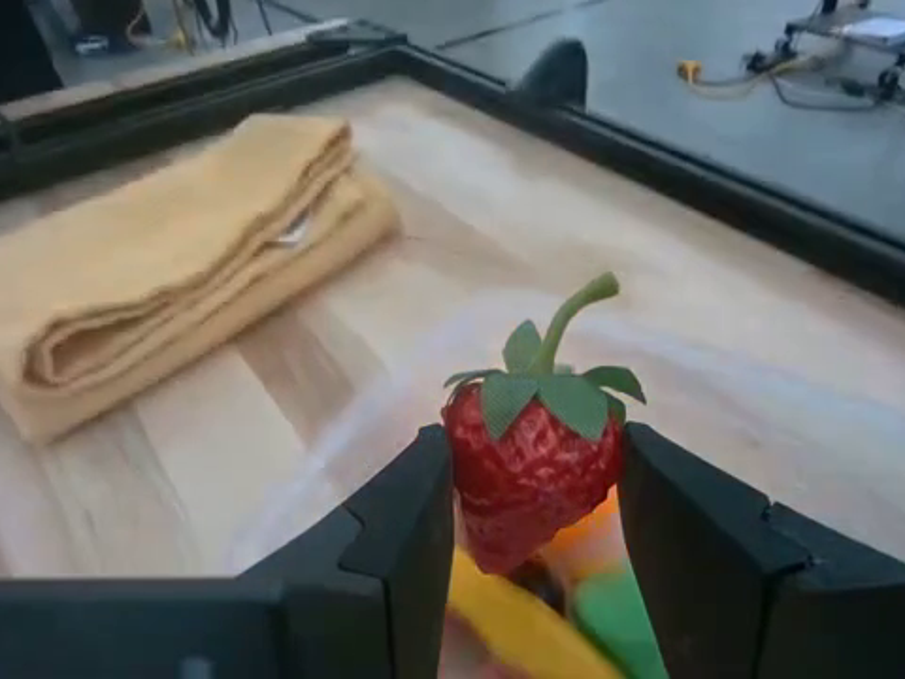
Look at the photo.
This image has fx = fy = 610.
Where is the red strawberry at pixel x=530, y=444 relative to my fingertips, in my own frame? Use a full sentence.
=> The move that takes the tool tip to the red strawberry at pixel x=530, y=444, in its own frame, is 0.00 metres left, 0.01 metres up and 0.01 metres back.
